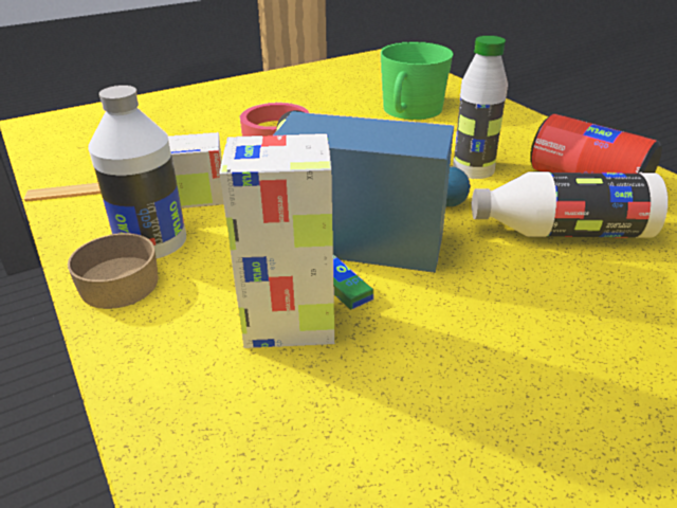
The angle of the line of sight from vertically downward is 55 deg.
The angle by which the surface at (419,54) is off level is 86 deg.
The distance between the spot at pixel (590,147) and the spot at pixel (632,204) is 10.9 cm.
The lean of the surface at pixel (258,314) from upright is 0 deg.
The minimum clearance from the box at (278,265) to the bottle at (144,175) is 11.4 cm.
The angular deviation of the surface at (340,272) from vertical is 90 deg.
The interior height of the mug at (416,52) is 7.3 cm.
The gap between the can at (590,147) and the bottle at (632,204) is 1.2 cm.
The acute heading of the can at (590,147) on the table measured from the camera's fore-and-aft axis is 49 deg.
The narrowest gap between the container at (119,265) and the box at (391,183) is 11.0 cm.
